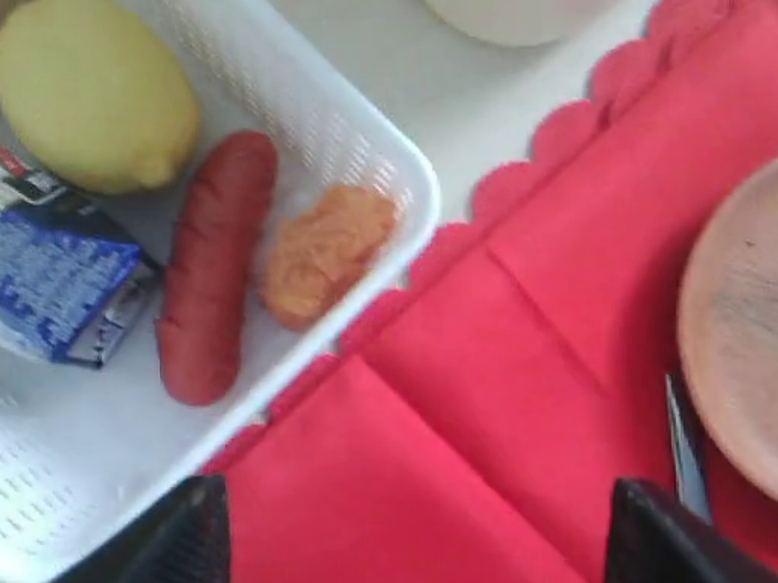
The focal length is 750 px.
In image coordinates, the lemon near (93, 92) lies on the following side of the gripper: left.
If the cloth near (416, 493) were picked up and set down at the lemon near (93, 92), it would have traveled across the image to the left.
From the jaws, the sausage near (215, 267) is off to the left as seen in the photo.
